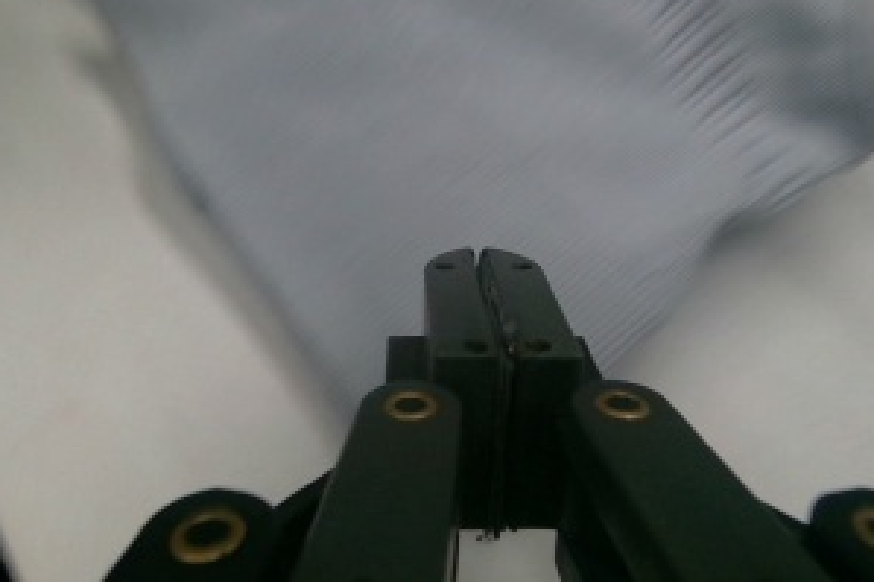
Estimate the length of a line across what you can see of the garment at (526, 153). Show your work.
Actual size: about 17.2 cm
Edge pixels: (168, 153), (869, 153)
Size in the image = 869 - 168 = 701 px
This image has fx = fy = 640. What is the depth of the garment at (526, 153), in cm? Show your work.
Depth = focal length * actual size / size in the image = 640 * 17.2 / 701 = 15.7 cm
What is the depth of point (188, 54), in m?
0.170
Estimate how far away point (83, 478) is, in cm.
11.9
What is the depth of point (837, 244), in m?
0.159
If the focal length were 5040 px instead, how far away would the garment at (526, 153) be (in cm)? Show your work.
Depth = focal length * actual size / size in the image = 5040 * 17.2 / 701 = 123.7 cm
